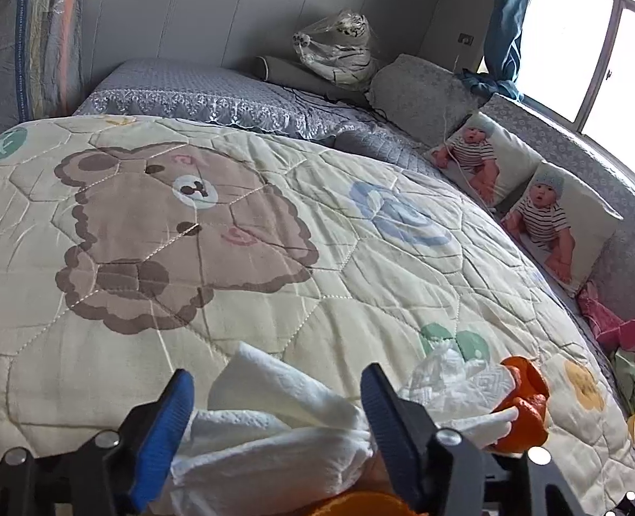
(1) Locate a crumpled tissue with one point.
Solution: column 272, row 442
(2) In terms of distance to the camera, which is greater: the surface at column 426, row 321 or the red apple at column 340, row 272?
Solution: I can't tell, because I don't see any red apple.
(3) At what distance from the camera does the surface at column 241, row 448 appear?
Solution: The range from the camera to the surface at column 241, row 448 is 8.7 centimeters.
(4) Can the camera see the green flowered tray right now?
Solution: no
